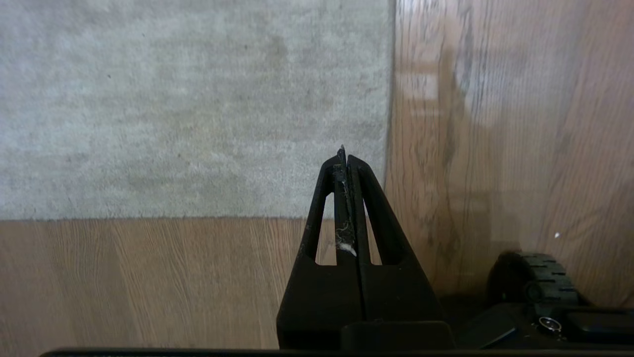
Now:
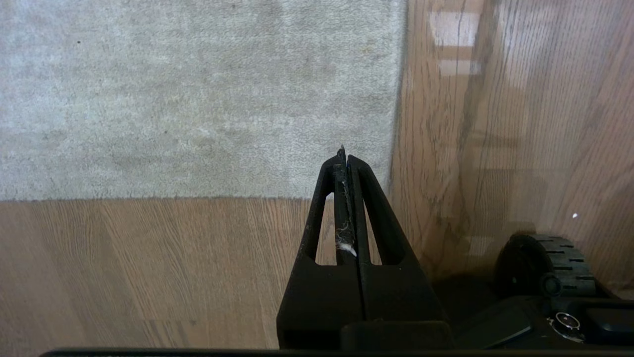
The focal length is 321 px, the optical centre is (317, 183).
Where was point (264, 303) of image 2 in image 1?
[264, 325]
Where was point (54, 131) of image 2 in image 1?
[77, 154]
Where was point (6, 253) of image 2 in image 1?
[14, 273]
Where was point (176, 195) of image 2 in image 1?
[184, 215]
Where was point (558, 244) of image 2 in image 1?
[541, 259]
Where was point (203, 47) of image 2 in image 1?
[218, 81]
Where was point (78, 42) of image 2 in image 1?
[108, 76]
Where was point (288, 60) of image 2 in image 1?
[291, 92]
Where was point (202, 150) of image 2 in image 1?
[211, 172]
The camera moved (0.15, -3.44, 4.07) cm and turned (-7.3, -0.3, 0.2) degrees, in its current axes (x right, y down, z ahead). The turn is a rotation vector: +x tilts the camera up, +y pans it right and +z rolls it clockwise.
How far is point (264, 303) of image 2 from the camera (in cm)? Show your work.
Same point in image 1: (264, 325)
Lens distortion: small
Without the rotation = (264, 325) rotated by (7.3, 0.3, -0.2) degrees = (269, 279)
Shift in y = 279 − 303 = -24 px
Pixels from centre = 279 − 183 = 96 px
Depth = (focal length × move down − pixels from centre × move ahead) ÷ shift = (321 × (-3.44) − 96 × 4.07) ÷ (-24) = (-1104.24 − 390.72) ÷ (-24) = -1494.96 ÷ (-24) = 62.3 cm
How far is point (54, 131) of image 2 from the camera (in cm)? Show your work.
Same point in image 1: (77, 154)
Lens distortion: small
Without the rotation = (77, 154) rotated by (7.3, 0.3, -0.2) degrees = (75, 113)
Shift in x = 75 − 54 = 21 px
Pixels from centre = 75 − 317 = -242 px
Depth = (focal length × move right − pixels from centre × move ahead) ÷ shift = (321 × 0.15 − (-242) × 4.07) ÷ 21 = (48.15 − (-984.94)) ÷ 21 = 1033.09 ÷ 21 = 49.2 cm
